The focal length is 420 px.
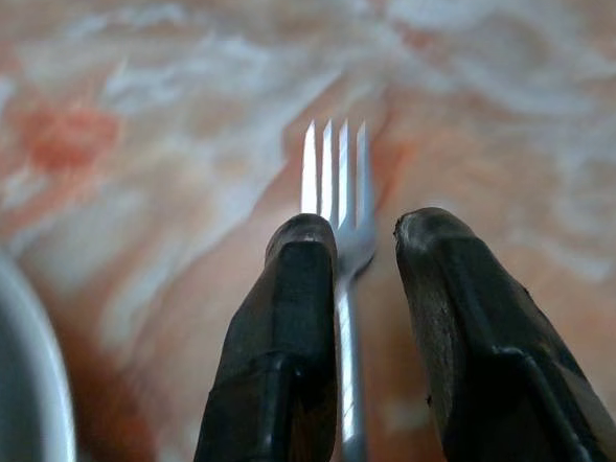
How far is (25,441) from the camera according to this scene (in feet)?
0.27

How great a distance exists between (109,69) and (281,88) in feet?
0.28

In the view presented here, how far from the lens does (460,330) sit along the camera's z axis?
0.06m

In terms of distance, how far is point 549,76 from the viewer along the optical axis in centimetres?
20.3

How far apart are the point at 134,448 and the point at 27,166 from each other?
4.59 inches

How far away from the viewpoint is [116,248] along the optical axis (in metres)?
0.14

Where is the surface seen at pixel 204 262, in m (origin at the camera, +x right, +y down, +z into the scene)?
(-0.033, 0.010, 0.133)

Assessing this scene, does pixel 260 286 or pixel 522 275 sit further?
pixel 522 275

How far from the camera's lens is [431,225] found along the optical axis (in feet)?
0.29

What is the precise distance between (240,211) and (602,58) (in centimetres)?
20.7

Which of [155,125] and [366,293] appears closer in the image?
[366,293]

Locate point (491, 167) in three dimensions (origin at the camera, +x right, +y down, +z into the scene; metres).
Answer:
(0.071, -0.025, 0.162)

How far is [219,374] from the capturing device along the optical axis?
2.59 inches

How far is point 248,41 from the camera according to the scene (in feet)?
0.71

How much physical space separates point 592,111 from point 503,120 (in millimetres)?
44

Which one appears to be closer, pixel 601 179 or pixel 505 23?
pixel 601 179

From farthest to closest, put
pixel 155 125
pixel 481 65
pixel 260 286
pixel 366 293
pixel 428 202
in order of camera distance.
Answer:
pixel 481 65
pixel 155 125
pixel 428 202
pixel 366 293
pixel 260 286

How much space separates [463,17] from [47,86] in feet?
0.74

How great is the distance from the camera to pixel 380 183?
15.5cm

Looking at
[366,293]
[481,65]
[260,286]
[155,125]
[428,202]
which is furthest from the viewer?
[481,65]

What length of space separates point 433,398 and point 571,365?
2.9 centimetres

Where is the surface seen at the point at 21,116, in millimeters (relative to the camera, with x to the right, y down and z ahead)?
(-123, -49, 177)

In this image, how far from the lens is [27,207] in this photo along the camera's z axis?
0.15 meters
